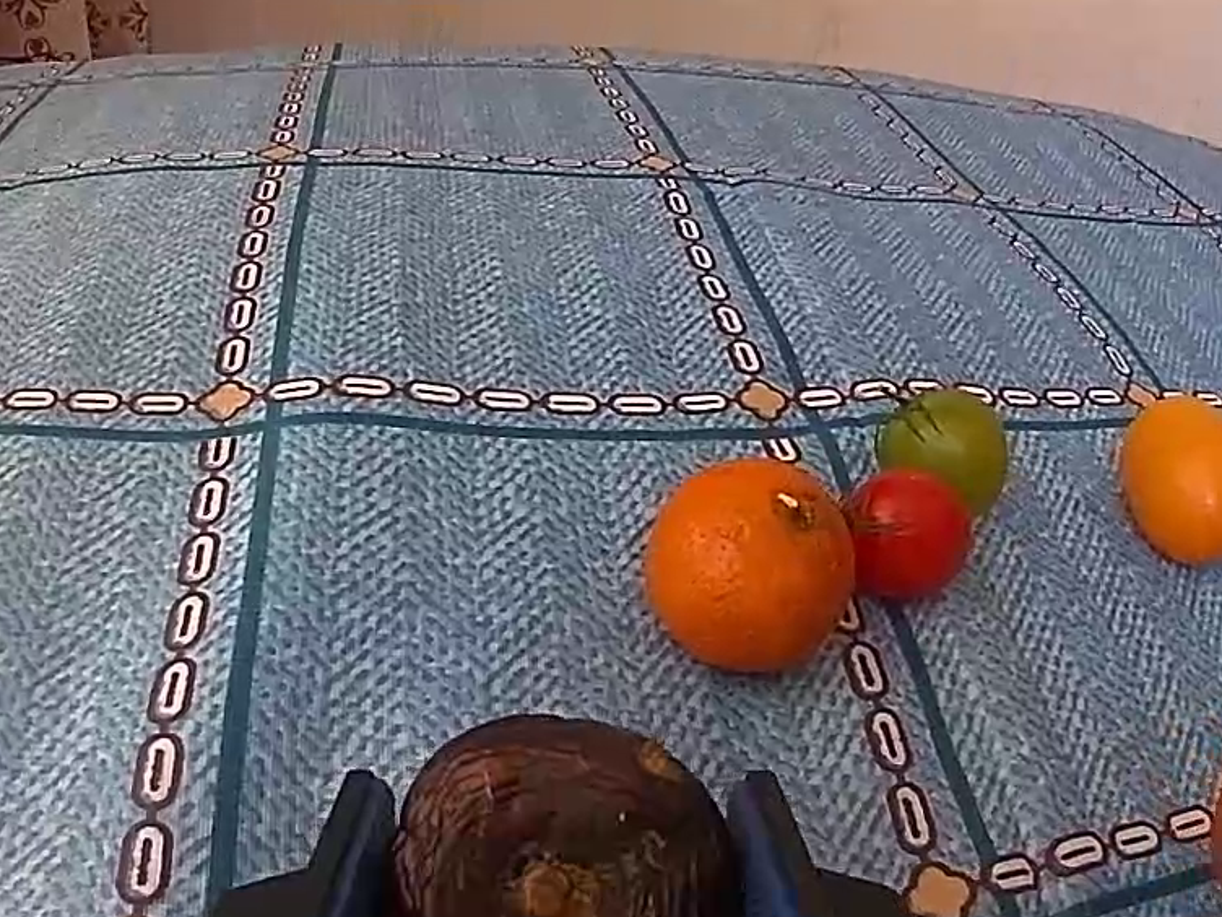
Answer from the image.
<question>Which is closer to where the photo was taken from, the blue checked cloth or the orange at (748, 551)?
A. the orange
B. the blue checked cloth</question>
<answer>A. the orange</answer>
<question>Tell me how far into the scene the green fruit at (948, 434) sits, measured from the camera.
A. 338 millimeters
B. 120 millimeters
C. 201 millimeters</question>
<answer>C. 201 millimeters</answer>
<question>how wide the orange at (748, 551) is?
A. 37 millimeters
B. 24 millimeters</question>
<answer>A. 37 millimeters</answer>
<question>Between the blue checked cloth at (90, 464) and the orange at (748, 551), how far is it?
A. 223 millimeters
B. 84 millimeters
C. 137 millimeters</question>
<answer>C. 137 millimeters</answer>
